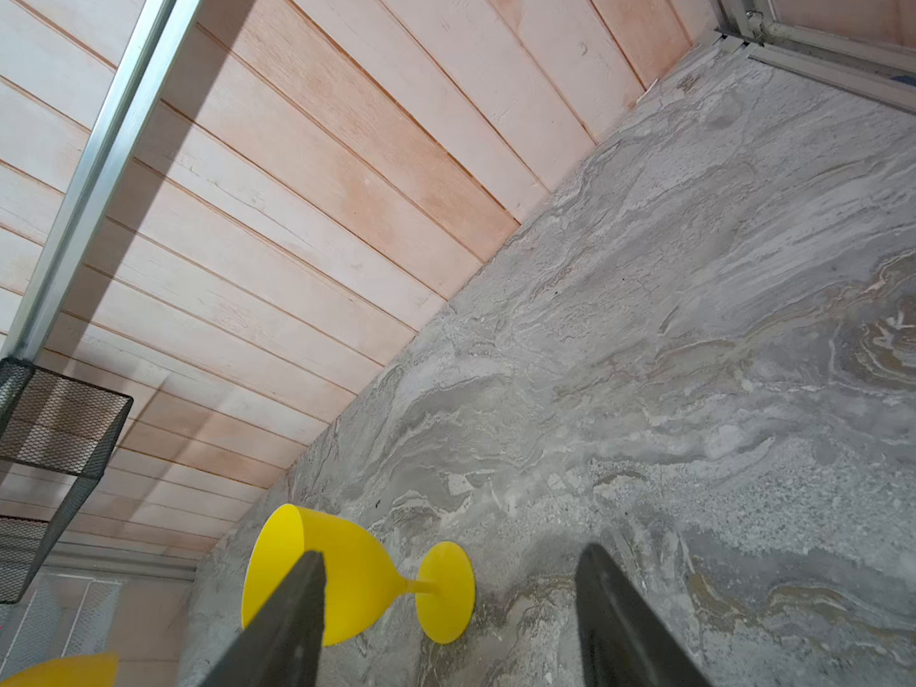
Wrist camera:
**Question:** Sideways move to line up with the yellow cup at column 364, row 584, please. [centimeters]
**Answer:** 5.9 left

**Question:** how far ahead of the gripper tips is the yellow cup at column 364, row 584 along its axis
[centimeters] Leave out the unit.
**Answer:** 13.6

